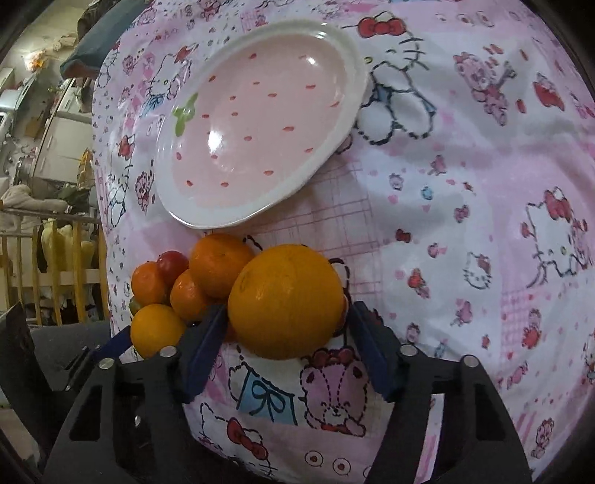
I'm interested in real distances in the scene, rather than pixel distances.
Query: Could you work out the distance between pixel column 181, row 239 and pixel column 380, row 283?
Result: Best guess: 16.8 centimetres.
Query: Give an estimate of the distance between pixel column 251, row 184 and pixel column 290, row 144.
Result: Looks like 3.9 centimetres.
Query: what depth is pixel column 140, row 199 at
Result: It's roughly 22.4 centimetres from the lens.
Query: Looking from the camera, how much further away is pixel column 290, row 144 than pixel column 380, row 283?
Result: It's 3.7 centimetres deeper.
